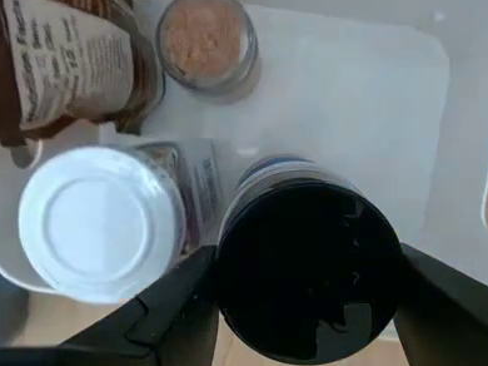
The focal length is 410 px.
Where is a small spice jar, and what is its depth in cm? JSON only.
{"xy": [209, 39], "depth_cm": 15.1}
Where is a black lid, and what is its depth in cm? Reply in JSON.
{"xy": [310, 286], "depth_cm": 9.1}
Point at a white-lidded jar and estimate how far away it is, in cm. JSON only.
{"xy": [100, 223], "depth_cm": 10.9}
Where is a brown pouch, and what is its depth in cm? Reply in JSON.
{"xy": [59, 44], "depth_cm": 12.3}
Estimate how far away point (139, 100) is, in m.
0.183
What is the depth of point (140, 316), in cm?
6.8
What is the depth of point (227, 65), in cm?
15.3
